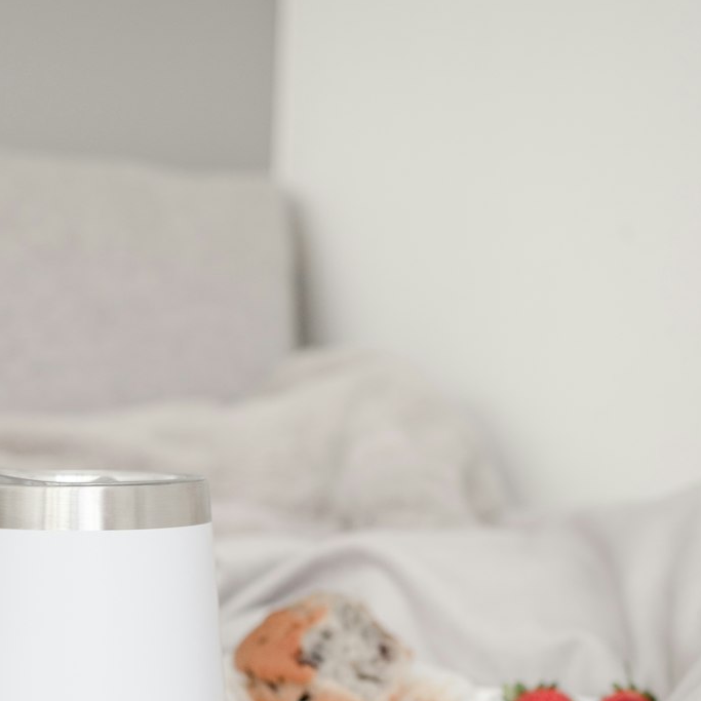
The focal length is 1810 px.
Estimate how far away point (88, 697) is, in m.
0.562
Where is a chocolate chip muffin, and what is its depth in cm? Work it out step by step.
Position in the image: (323, 658)
Edge pixels: (235, 653), (410, 662)
Apparent size = sqrt((410 - 235)**2 + (662 - 653)**2) = 175 px
True size ~ 7.1 cm
Depth = focal length * true size / apparent size = 1810 * 7.1 / 175 = 73.4 cm
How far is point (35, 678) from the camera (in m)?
0.562
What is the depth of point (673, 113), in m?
0.960
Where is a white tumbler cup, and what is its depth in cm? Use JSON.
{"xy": [79, 665], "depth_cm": 56.1}
